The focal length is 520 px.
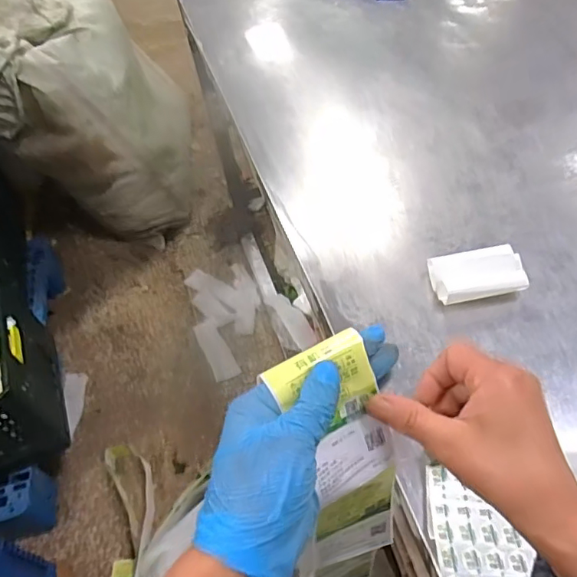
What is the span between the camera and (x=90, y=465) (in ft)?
4.399

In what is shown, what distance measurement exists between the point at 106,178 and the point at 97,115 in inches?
7.23

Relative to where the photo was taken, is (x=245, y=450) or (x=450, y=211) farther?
(x=450, y=211)

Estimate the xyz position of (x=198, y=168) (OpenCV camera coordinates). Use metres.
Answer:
(-0.340, -0.454, 2.041)

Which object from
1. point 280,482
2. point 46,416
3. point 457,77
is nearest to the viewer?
point 280,482

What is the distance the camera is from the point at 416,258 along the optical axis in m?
0.703

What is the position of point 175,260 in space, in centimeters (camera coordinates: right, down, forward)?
(-38.5, -9.5, 183.7)

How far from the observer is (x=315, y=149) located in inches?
34.94

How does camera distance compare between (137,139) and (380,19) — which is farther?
(137,139)

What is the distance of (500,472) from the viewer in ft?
0.882

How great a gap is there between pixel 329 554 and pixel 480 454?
14.6 centimetres

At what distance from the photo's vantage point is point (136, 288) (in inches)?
68.31

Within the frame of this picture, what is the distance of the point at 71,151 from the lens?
1.625m

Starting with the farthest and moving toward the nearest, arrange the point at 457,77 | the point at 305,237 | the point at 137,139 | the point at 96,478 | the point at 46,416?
the point at 137,139 → the point at 96,478 → the point at 46,416 → the point at 457,77 → the point at 305,237

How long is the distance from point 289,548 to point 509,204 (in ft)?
2.157

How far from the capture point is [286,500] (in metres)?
0.241

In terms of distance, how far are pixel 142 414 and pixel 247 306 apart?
437 mm

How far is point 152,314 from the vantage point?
1.672 m

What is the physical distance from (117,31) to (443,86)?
123.1cm

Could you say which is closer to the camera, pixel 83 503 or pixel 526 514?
pixel 526 514

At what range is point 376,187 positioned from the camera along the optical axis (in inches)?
31.88

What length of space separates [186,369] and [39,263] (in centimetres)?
57.2

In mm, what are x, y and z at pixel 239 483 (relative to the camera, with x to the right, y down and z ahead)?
(-23, 94, 247)
